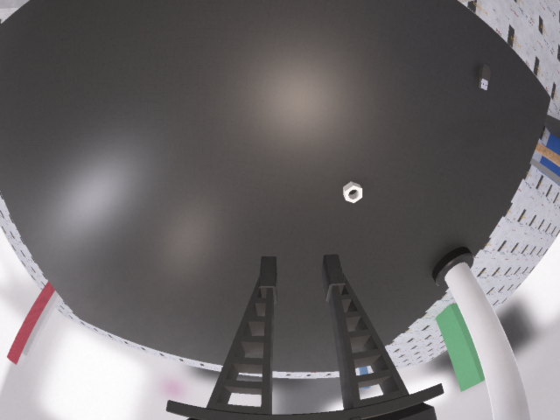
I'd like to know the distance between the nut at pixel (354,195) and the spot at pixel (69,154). 38.9 cm.
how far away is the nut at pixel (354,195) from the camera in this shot 24.3 cm.
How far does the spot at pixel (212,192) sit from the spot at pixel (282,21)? 19.4 cm.
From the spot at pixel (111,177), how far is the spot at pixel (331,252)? 31.5 cm.
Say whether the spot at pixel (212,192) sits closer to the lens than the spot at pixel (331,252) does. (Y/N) Y.
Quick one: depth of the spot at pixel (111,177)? 23.3 cm.
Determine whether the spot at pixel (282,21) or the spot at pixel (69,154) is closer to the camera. The spot at pixel (282,21).
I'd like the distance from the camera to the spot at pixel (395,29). 14.2 cm.
